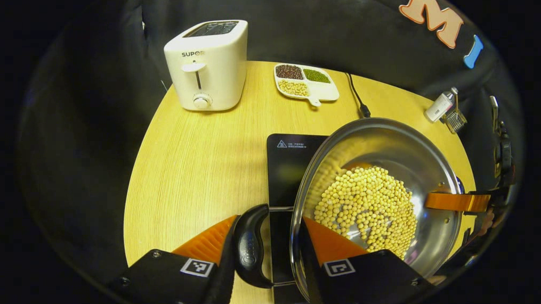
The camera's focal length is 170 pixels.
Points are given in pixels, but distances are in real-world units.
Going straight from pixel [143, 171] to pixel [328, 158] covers 27 centimeters.
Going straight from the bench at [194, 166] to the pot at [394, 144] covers 30 centimeters.
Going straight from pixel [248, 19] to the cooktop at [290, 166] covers 45 centimeters.
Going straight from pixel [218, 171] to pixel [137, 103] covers 38 centimeters.
